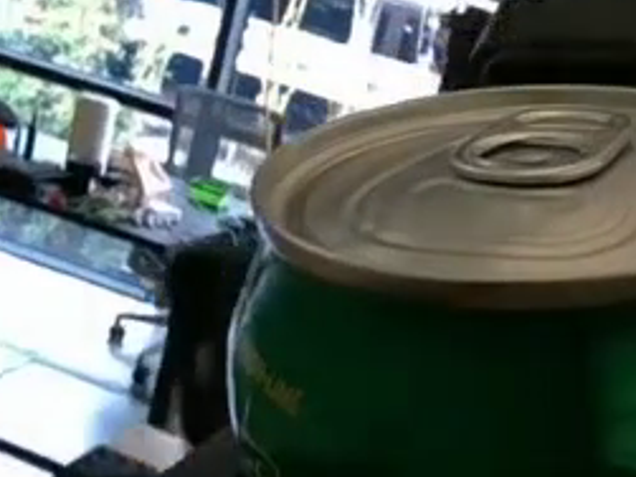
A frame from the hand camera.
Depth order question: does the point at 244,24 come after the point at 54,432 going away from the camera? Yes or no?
yes
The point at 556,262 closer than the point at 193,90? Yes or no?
yes
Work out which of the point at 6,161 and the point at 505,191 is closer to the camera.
point at 505,191
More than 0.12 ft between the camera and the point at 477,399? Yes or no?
yes
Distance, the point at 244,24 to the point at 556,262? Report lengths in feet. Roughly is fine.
12
